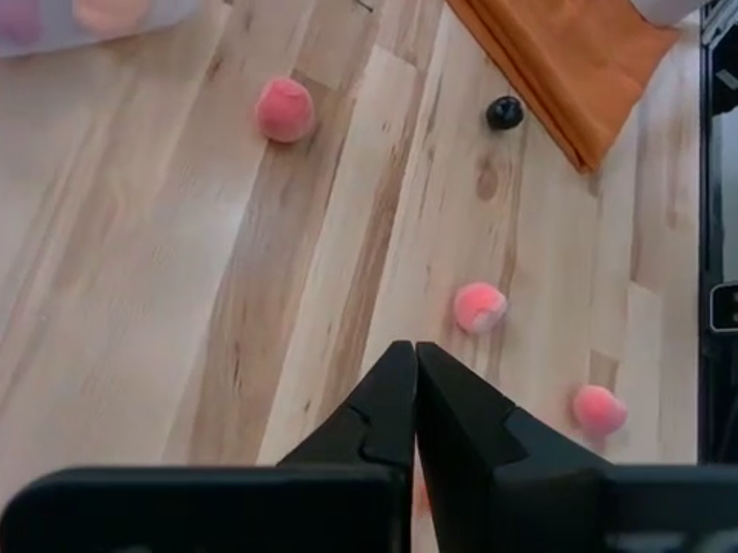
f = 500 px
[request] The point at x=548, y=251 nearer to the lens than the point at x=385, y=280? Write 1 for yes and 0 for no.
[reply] 0
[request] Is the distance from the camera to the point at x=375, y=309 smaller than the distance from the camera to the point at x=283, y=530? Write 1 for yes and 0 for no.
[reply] 0
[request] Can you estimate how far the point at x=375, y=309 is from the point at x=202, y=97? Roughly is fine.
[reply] Around 15 cm.
